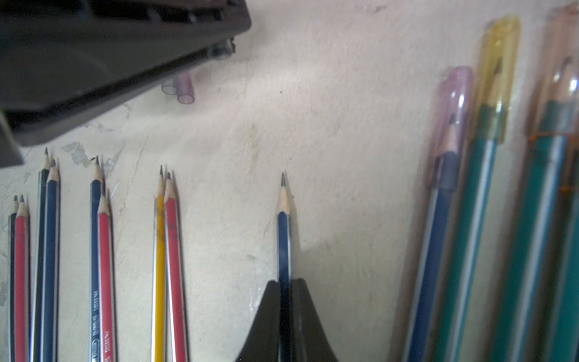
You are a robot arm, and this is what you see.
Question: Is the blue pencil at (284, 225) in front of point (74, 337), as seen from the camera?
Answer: Yes

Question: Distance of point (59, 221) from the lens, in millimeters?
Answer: 163 mm

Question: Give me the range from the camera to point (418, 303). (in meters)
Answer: 0.080 m

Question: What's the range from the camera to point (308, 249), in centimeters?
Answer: 10.0 cm

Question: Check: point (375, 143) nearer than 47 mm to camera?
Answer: No

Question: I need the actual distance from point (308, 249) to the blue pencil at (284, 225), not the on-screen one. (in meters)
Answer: 0.016 m

